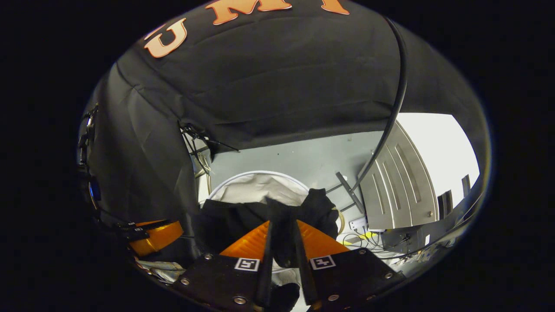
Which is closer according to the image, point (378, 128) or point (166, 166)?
point (166, 166)

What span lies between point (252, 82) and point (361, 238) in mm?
1280

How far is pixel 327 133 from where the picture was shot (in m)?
1.00

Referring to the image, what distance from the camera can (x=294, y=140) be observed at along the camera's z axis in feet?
3.46

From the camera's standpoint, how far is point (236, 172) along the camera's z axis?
103.6cm

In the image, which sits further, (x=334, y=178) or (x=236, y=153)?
(x=236, y=153)

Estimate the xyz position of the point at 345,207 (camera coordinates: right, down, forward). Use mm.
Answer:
(430, 350, 771)

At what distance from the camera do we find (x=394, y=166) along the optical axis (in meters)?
0.39

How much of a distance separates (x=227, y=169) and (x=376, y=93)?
1313mm

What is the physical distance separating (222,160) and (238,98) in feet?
2.16

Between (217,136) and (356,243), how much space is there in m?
1.34

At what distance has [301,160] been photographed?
961 millimetres

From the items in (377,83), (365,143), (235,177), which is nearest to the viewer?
(235,177)

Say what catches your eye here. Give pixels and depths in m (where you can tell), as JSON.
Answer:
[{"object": "hamper", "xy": [256, 188], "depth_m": 0.516}, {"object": "garment", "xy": [225, 221]}, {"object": "grey ribbed panel", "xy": [390, 190], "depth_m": 0.431}]

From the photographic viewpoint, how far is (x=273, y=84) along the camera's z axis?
2.189ft

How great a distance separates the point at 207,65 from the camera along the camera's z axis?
50.0cm

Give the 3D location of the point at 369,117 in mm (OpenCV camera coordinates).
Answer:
(695, -368, 859)

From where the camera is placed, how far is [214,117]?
0.83 metres
